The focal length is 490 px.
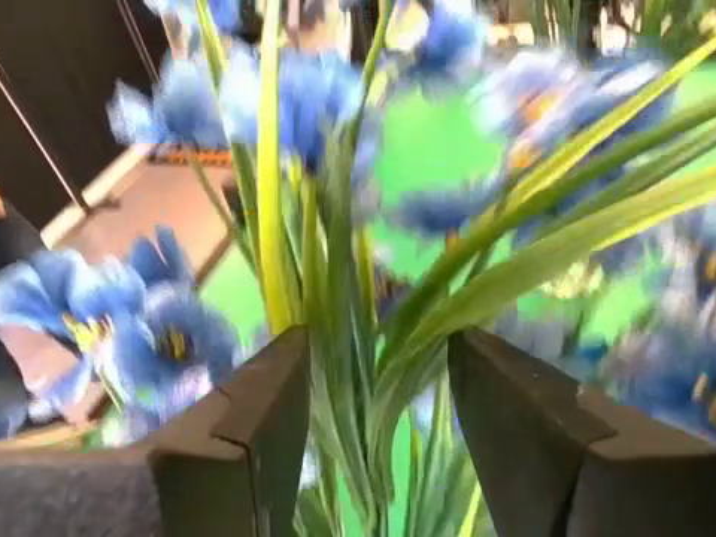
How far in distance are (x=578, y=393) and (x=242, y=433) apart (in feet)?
0.158

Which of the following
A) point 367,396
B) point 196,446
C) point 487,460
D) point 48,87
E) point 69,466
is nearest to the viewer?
point 69,466

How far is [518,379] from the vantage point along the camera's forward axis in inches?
3.02

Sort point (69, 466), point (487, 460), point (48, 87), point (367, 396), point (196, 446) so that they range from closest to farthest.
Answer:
point (69, 466) < point (196, 446) < point (487, 460) < point (367, 396) < point (48, 87)

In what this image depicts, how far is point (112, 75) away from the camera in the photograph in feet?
8.192

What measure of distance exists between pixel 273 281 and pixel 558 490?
75mm

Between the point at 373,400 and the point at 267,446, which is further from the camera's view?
the point at 373,400

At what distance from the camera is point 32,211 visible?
2.165m

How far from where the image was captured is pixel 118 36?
2484 millimetres

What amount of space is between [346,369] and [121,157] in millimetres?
2931

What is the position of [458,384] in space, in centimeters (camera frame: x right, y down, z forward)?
(2.0, 2.3, 9.9)

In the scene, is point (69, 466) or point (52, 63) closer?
point (69, 466)

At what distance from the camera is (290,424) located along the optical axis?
7.9cm

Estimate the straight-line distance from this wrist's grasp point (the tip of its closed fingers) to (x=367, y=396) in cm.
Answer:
2.0

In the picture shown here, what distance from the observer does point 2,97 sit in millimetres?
1951

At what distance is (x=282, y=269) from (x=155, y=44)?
3.151 meters

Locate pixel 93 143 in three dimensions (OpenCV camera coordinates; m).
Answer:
(-1.404, -0.660, 2.451)

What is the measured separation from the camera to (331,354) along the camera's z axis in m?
0.121

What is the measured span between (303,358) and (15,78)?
2562 mm

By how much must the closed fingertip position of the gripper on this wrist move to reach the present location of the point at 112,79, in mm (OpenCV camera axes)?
(-1329, -1038, 2391)

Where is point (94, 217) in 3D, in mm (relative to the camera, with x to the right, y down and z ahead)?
(-1323, -259, 2328)

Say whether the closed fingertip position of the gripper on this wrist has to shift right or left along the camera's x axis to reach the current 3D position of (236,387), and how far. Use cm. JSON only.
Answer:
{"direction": "left", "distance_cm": 2.1}

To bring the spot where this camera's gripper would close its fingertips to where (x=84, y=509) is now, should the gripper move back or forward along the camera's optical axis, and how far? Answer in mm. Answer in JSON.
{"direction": "back", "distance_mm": 76}

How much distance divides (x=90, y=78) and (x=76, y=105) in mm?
167

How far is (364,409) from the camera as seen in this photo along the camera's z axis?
125 millimetres

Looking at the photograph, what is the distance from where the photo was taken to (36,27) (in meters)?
2.039

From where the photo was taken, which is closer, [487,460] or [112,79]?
[487,460]
